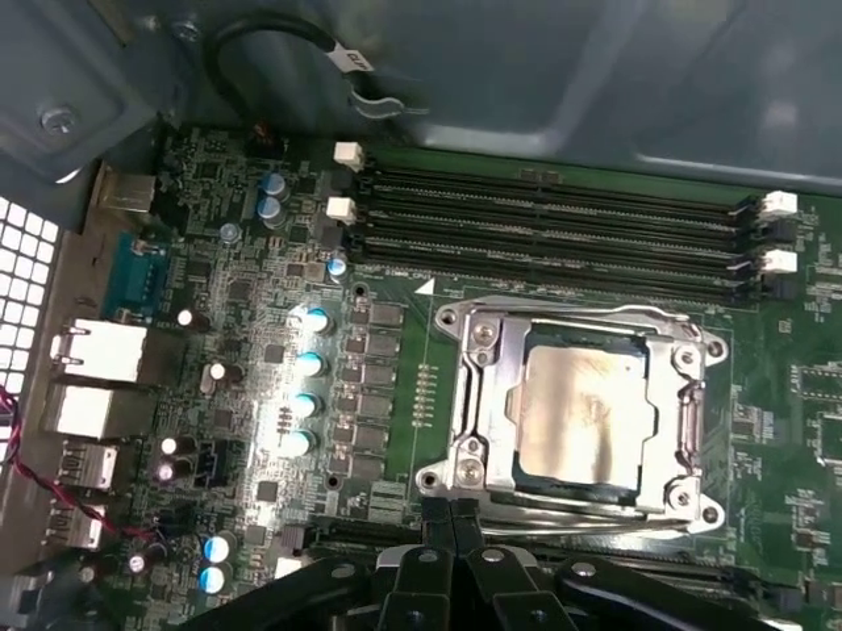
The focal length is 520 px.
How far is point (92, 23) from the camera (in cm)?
11.7
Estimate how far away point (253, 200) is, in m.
0.191
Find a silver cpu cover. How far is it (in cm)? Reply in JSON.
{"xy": [580, 406], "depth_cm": 17.1}
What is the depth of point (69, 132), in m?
0.128
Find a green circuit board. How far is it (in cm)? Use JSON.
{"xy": [772, 400], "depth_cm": 17.9}
